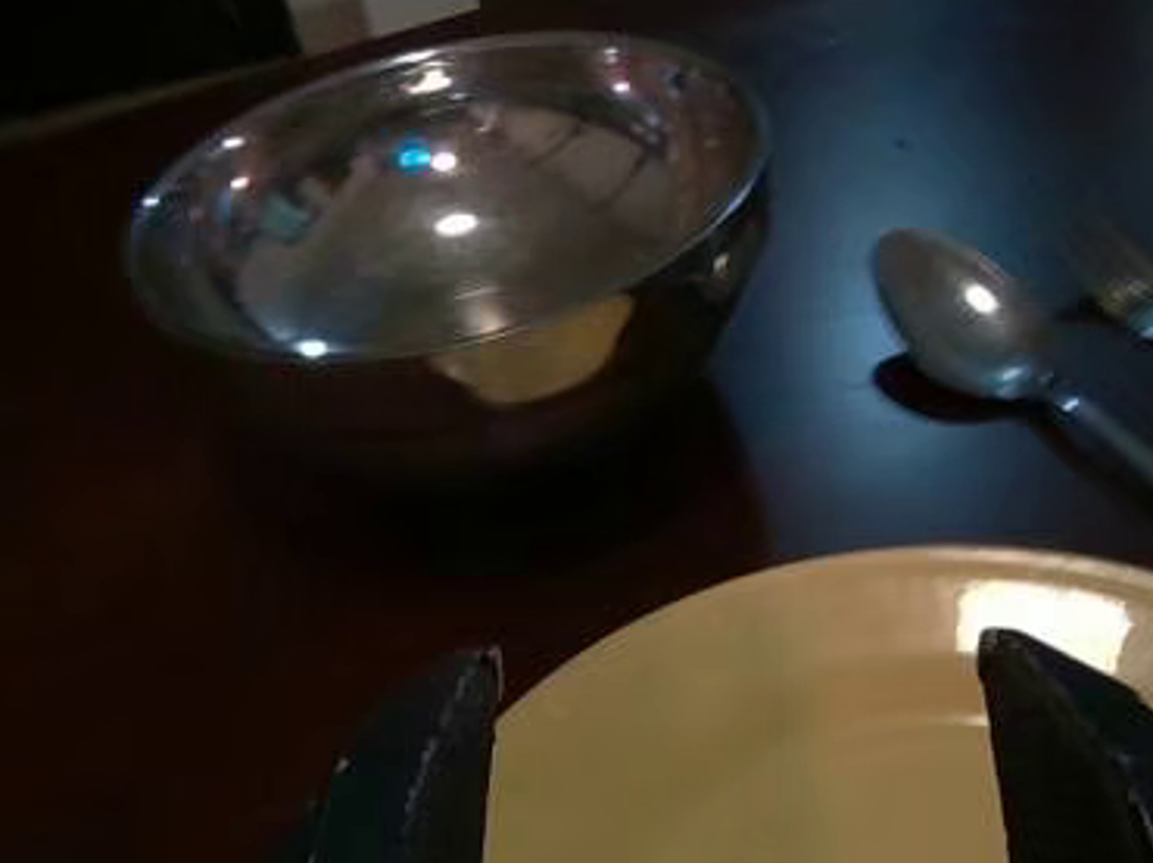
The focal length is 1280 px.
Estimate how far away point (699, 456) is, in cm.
33.9
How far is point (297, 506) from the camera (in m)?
0.349
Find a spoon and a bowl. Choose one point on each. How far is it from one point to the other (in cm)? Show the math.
Spoon: at (964, 316), depth ≈ 33.5 cm
Bowl: at (453, 260), depth ≈ 36.3 cm
Offset across the image ≈ 14.0 cm
Depth offset = 36.3 − 33.5 = 2.8 cm
Total distance = √(offset across the image² + depth offset²) = √(14.0² + 2.8²) = 14.3 cm
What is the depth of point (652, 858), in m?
0.246
